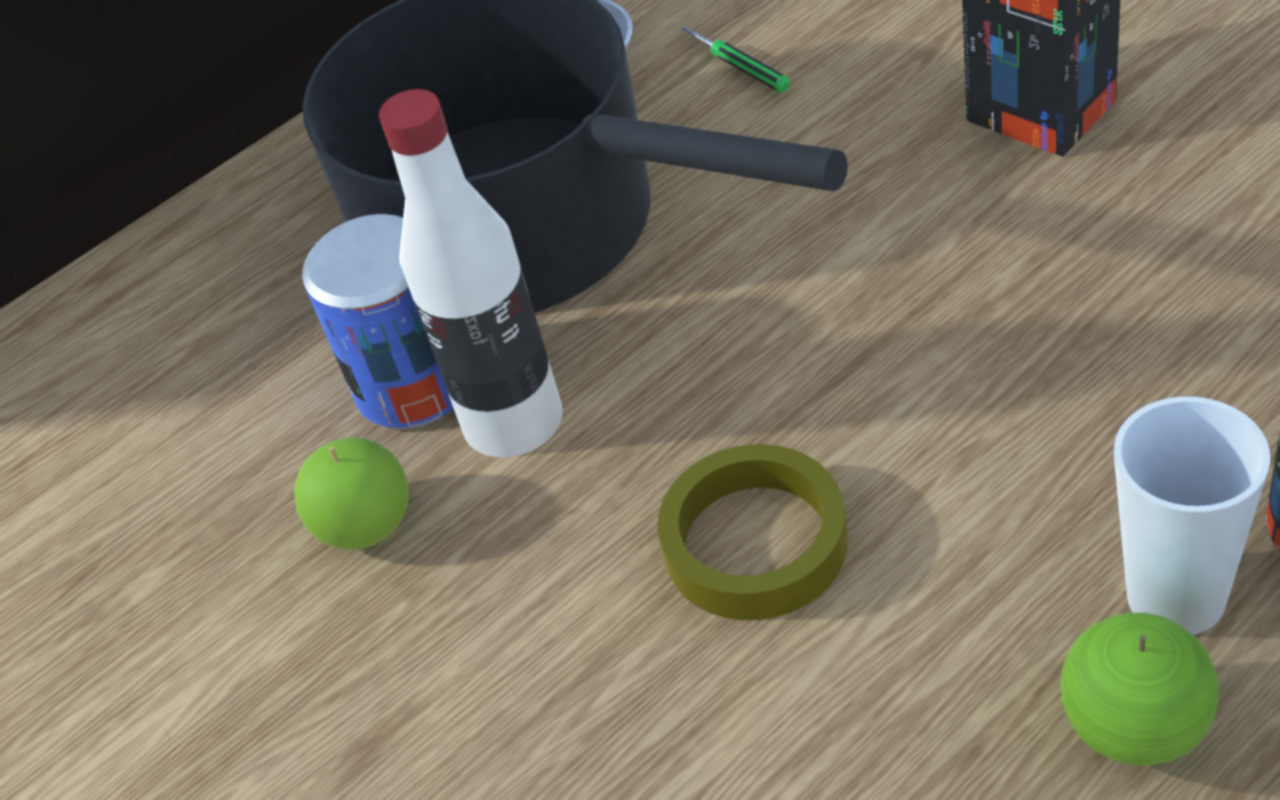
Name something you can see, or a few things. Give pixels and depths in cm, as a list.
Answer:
- pot (516, 112): 120.1 cm
- bottle (469, 289): 90.6 cm

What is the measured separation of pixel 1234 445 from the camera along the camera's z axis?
808mm

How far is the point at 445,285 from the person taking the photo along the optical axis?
2.963ft

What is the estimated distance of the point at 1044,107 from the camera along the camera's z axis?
1.075 m

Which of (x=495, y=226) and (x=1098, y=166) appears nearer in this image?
(x=495, y=226)

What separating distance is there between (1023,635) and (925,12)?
51.7 centimetres

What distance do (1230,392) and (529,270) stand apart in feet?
1.335

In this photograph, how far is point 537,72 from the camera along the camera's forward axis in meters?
1.172

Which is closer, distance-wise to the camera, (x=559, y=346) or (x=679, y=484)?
(x=679, y=484)

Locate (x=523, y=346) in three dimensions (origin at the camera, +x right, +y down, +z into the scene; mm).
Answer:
(-63, -29, 954)

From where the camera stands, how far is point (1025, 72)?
1.066m

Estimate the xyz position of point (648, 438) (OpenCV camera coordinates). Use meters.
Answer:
(0.005, 0.022, 0.996)

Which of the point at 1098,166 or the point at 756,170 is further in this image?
the point at 1098,166

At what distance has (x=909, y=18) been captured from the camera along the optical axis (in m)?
1.213

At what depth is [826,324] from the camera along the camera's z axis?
1.032 m

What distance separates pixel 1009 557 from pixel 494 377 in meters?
0.290

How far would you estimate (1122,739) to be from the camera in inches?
30.61

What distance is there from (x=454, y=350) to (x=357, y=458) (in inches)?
3.10
